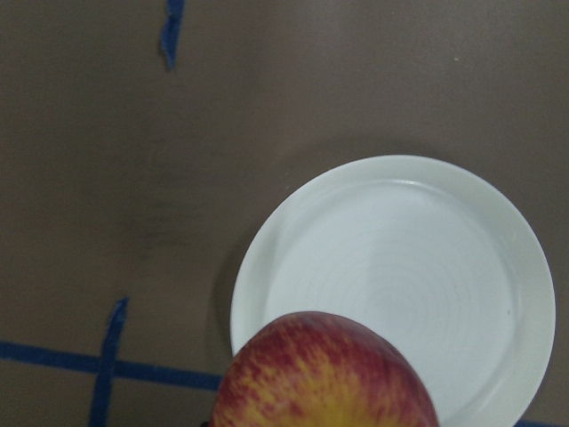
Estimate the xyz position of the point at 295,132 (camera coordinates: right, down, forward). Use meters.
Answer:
(0.006, -0.048, 0.237)

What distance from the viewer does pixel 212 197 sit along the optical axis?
0.23 metres

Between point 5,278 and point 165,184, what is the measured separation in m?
0.10

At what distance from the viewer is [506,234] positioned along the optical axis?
243mm

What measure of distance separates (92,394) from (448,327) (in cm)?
20.7

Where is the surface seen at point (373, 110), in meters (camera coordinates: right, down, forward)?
(0.052, -0.061, 0.240)

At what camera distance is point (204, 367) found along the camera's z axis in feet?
0.77

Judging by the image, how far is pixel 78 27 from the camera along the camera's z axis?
0.23 meters

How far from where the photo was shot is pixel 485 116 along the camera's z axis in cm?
24.5

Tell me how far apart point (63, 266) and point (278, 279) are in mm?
119

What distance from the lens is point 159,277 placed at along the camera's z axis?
0.23 meters

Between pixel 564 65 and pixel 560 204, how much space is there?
8.4 centimetres

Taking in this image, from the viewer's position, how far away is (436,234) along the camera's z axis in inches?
9.47

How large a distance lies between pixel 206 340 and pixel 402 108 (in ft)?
0.57

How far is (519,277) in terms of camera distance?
0.25 m

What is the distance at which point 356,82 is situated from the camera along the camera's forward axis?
23.8cm

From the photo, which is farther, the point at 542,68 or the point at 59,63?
the point at 542,68

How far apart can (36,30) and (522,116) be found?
11.12 inches

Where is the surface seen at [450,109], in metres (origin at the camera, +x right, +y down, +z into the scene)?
(0.098, -0.062, 0.243)
